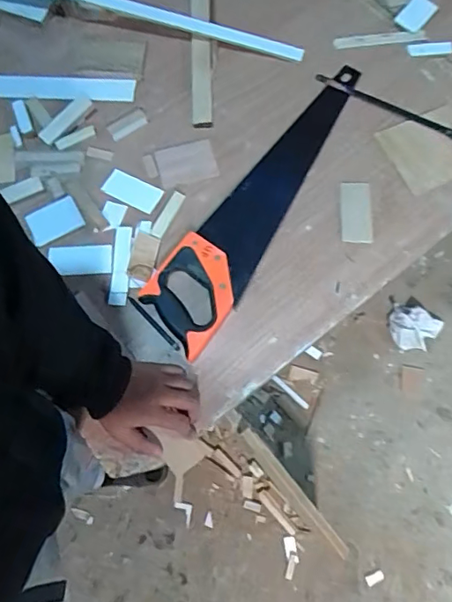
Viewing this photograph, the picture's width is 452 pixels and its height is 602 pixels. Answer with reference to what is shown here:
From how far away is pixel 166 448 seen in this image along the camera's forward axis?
2.194 ft

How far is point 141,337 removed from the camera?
0.722m

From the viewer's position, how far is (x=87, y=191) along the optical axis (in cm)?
78.3

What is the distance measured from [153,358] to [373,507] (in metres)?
0.919

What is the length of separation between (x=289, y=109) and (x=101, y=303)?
1.411 feet

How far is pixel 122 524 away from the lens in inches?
53.74

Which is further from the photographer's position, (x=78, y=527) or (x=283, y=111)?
(x=78, y=527)

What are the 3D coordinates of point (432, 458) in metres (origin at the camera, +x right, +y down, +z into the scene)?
(0.528, 0.403, 1.392)

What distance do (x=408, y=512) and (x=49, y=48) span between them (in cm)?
133.4

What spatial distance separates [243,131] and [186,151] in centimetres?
10.0

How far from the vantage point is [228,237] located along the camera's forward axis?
74.9 centimetres

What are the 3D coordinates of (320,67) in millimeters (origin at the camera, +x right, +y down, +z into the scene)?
(159, -394, 864)

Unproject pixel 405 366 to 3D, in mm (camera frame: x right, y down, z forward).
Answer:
(490, 177, 1462)

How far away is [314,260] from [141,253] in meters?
0.249

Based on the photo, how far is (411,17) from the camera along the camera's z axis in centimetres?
93.7

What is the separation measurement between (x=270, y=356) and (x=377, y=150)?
1.219 ft

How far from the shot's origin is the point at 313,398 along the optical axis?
4.733 feet

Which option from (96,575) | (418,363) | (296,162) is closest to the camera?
(296,162)

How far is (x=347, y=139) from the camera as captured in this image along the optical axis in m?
0.822

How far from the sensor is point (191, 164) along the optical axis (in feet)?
2.635

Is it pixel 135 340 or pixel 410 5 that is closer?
pixel 135 340

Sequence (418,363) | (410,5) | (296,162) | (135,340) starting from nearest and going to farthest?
(135,340) → (296,162) → (410,5) → (418,363)

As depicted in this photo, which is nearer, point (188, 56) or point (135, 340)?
point (135, 340)
